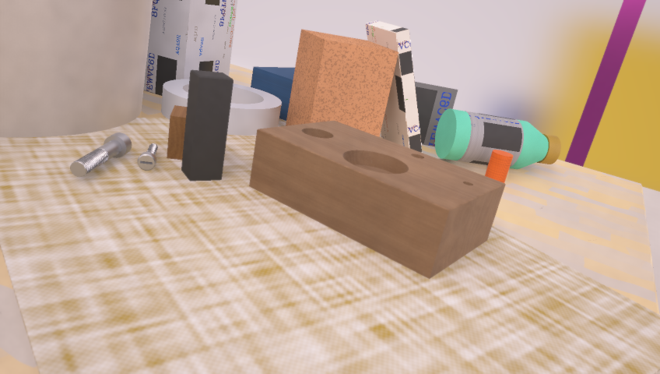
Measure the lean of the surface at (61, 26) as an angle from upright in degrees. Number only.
2
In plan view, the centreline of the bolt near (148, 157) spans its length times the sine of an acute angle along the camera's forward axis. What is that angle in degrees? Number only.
80
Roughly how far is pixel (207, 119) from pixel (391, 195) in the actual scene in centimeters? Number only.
12.9
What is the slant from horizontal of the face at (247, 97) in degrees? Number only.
90
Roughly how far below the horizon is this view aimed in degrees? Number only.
20
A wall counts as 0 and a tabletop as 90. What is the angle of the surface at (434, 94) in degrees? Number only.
0
